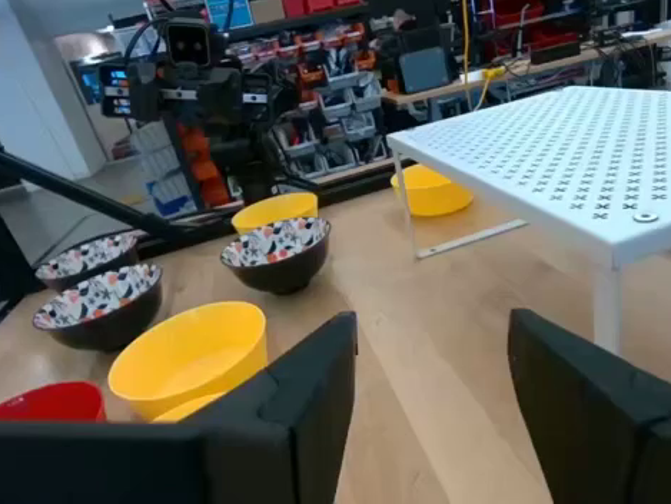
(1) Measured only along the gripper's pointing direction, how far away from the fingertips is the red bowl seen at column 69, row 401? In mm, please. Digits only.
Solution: 165
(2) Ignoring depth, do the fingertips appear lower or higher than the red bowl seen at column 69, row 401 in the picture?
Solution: higher
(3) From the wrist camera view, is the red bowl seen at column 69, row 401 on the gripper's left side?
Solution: yep
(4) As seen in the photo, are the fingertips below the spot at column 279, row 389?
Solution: nope
